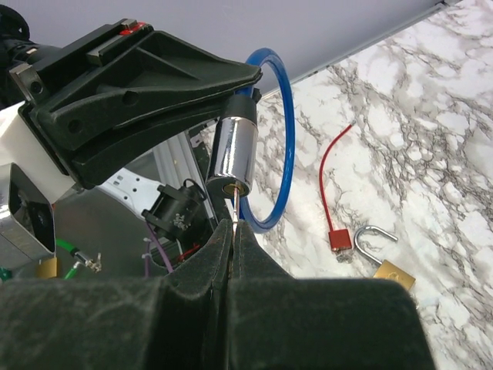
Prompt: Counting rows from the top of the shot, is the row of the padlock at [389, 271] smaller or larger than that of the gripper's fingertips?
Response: larger

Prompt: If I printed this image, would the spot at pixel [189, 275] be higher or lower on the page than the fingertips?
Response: lower

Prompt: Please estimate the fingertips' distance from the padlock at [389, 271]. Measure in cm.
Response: 39.9 centimeters

